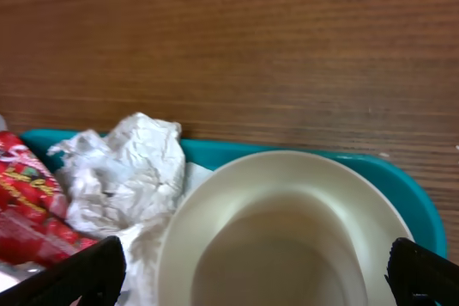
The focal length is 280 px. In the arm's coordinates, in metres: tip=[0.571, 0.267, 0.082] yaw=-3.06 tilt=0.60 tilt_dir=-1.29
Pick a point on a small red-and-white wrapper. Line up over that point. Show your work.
Small red-and-white wrapper: at (19, 211)
Spot straight below the gripper: (273, 226)
Offset right in the picture ≈ -0.151 m
Offset up in the picture ≈ 0.008 m
Picture right, in the arm's axes = (cos(yaw), sin(yaw)) = (cos(-3.06), sin(-3.06)) = (-0.997, -0.082)
Picture up, in the arm's axes = (-sin(yaw), cos(yaw)) = (0.082, -0.997)
Move = offset right * picture right + offset up * picture up = -0.151 * (-0.997, -0.082) + 0.008 * (0.082, -0.997) = (0.151, 0.004) m
Target = tip + move = (0.571, 0.267) + (0.151, 0.004) = (0.722, 0.271) m
Distance to move = sqrt(0.151^2 + 0.004^2) = 0.151 m
Lined up to begin with (within 0.02 m)? 0.151 >= 0.02, so no
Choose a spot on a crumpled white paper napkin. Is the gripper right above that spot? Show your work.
Crumpled white paper napkin: at (130, 176)
Spot straight below the gripper: (273, 226)
Offset right in the picture ≈ -0.080 m
Offset up in the picture ≈ 0.029 m
Picture right, in the arm's axes = (cos(yaw), sin(yaw)) = (cos(-3.06), sin(-3.06)) = (-0.997, -0.082)
Picture up, in the arm's axes = (-sin(yaw), cos(yaw)) = (0.082, -0.997)
Move = offset right * picture right + offset up * picture up = -0.080 * (-0.997, -0.082) + 0.029 * (0.082, -0.997) = (0.082, -0.022) m
Target = tip + move = (0.571, 0.267) + (0.082, -0.022) = (0.653, 0.245) m
Distance to move = sqrt(0.082^2 + (-0.022)^2) = 0.085 m
Lined up (within 0.02 m)? 0.085 >= 0.02, so no
